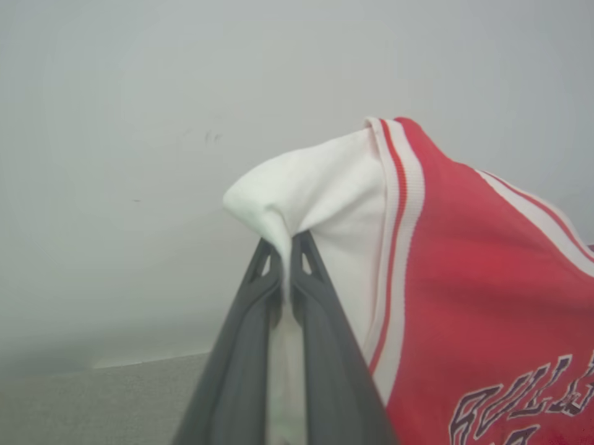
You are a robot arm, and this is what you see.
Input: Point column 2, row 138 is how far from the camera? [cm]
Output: 35.8 cm.
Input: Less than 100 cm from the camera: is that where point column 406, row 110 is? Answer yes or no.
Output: Yes.
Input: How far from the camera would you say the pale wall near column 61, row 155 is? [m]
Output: 0.381 m.
